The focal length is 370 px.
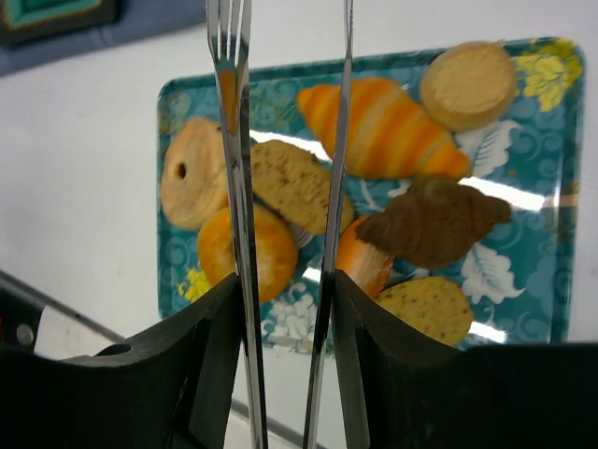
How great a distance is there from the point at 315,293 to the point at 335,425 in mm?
129

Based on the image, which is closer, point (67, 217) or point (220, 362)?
point (220, 362)

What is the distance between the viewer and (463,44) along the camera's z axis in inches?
10.44

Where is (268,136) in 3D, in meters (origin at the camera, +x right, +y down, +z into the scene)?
(-0.031, -0.087, 0.355)

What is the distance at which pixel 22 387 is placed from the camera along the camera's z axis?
34mm

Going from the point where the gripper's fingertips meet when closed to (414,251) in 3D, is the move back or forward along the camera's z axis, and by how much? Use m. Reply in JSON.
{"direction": "forward", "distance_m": 0.112}

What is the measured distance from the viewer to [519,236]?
28.9 cm

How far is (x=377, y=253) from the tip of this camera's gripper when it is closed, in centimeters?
14.9

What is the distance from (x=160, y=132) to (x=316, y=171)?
0.189 metres

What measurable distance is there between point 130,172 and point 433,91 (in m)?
0.328

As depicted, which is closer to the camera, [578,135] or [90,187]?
[578,135]

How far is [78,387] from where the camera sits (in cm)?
4.2

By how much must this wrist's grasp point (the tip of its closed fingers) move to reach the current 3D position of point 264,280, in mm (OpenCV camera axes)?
(-26, 27, 174)

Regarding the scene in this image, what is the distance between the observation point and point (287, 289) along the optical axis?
0.358 metres

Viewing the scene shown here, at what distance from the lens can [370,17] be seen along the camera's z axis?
319 millimetres

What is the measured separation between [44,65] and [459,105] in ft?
1.590

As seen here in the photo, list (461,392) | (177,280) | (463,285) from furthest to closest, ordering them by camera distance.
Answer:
(177,280)
(463,285)
(461,392)

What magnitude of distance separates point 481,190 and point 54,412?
1.028 ft

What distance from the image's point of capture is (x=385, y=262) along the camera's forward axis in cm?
29.0

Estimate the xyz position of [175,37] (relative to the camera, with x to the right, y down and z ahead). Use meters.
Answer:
(-0.133, -0.200, 0.386)

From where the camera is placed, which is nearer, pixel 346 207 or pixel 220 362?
pixel 220 362

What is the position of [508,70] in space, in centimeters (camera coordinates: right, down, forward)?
(14.5, -10.9, 25.4)

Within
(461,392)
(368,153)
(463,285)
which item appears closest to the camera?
(461,392)

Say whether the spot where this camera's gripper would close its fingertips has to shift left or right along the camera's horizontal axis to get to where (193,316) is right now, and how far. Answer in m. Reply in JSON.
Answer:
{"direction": "left", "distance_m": 0.022}

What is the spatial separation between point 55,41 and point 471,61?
1.476 feet

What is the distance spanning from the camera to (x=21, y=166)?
0.478 m

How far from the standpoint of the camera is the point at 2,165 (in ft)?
1.609
